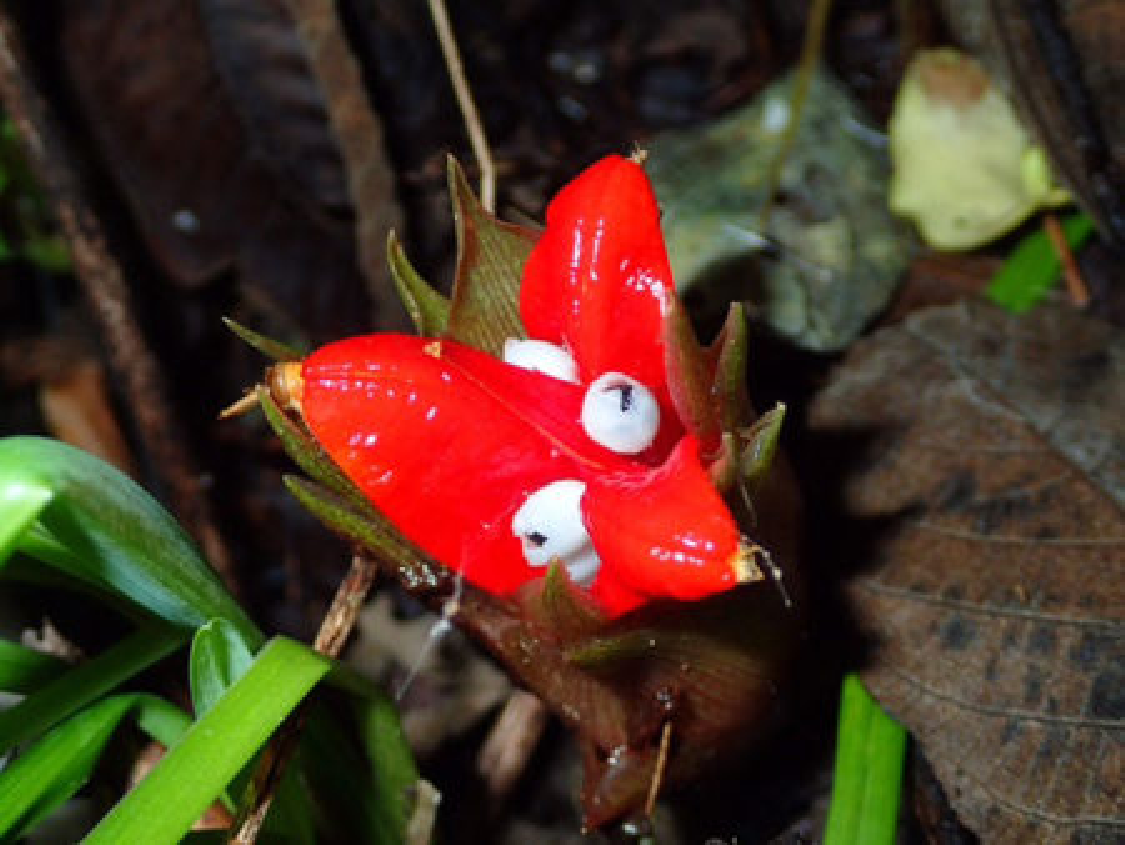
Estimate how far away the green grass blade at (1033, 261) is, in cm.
28.0
